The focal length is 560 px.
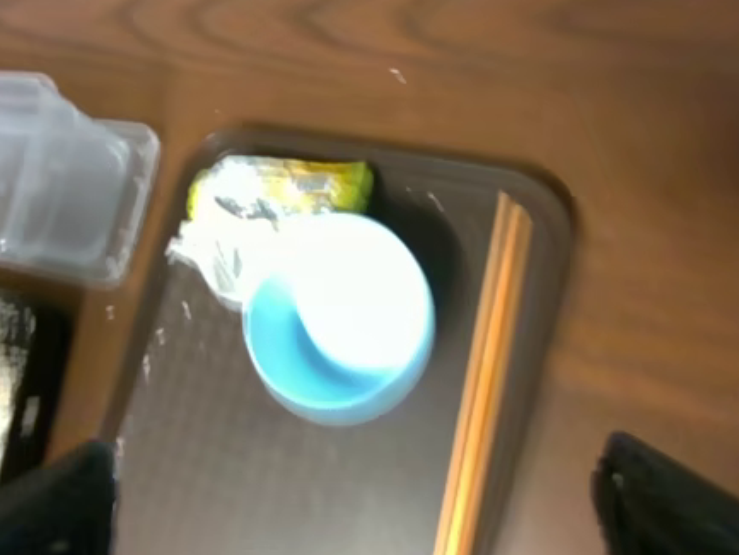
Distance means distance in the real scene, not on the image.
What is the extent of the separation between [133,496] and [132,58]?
0.38 meters

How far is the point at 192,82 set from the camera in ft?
1.54

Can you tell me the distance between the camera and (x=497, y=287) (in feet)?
1.16

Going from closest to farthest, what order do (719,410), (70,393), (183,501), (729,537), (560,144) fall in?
1. (729,537)
2. (719,410)
3. (560,144)
4. (183,501)
5. (70,393)

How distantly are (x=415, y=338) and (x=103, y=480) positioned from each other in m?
0.25

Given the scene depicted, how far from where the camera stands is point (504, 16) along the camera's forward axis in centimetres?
39.1

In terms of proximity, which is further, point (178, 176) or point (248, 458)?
point (178, 176)

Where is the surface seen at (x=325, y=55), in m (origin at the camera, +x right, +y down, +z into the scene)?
(-0.035, -0.173, 0.432)

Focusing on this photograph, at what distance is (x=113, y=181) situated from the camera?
0.47 metres

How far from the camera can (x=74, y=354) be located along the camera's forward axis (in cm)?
45.3

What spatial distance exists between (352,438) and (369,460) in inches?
0.71

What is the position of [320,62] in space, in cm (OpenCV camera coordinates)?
(-3.9, -16.8, 43.2)

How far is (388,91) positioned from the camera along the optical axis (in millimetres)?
408

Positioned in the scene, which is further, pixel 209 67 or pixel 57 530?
pixel 209 67

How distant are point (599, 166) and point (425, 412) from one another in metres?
0.19

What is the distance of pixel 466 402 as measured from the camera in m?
0.35

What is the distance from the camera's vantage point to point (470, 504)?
0.34 metres

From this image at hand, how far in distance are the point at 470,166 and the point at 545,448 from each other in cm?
18.5

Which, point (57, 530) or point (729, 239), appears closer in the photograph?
point (57, 530)

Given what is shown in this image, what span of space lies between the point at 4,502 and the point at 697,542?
8.7 centimetres

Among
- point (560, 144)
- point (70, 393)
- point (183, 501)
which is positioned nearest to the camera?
point (560, 144)

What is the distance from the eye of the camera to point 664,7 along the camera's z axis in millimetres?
358

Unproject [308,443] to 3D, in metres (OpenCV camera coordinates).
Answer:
(-0.042, 0.113, 0.375)
